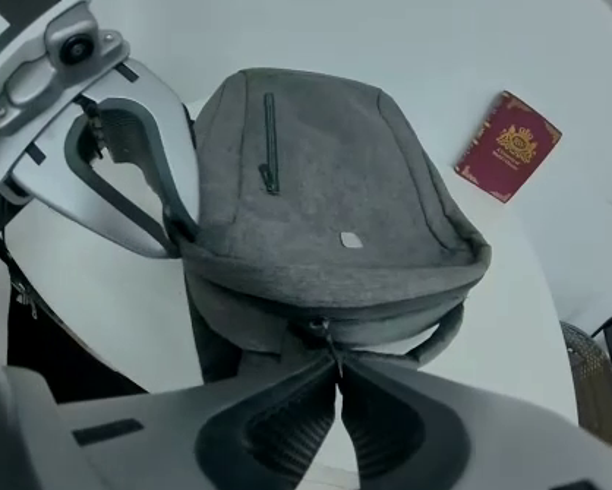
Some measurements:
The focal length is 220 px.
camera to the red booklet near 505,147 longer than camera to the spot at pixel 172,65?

no

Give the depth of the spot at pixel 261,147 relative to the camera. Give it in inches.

8.8 in

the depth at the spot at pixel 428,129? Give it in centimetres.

45.0 cm

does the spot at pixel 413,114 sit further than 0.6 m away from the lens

no

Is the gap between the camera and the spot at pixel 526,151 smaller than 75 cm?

yes

